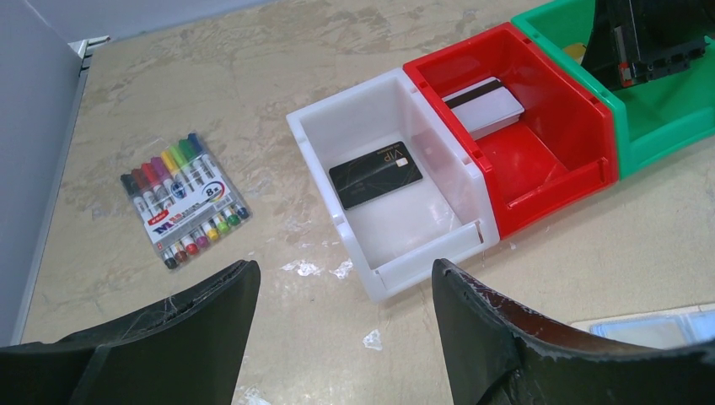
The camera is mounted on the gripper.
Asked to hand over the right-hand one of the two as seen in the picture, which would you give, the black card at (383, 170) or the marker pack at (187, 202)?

the black card

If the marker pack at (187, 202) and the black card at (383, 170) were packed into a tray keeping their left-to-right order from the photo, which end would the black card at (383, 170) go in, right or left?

right

